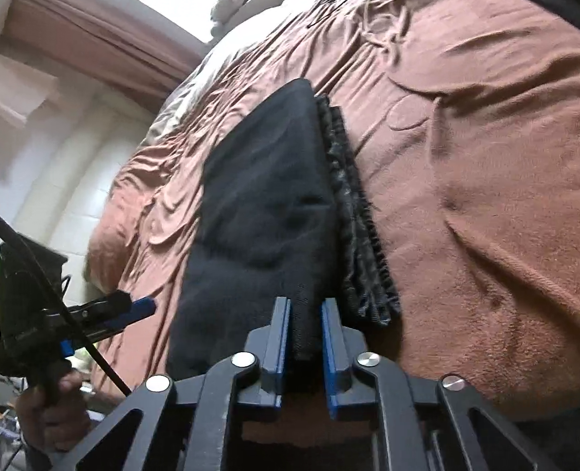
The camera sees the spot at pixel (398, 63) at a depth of 29.7 centimeters.
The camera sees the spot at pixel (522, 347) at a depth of 11.2 centimeters.
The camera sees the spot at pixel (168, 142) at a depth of 111.0 centimeters.
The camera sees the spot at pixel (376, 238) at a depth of 21.7 centimeters.
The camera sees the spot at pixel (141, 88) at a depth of 156.9 centimeters.
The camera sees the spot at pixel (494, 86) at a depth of 18.2 centimeters.
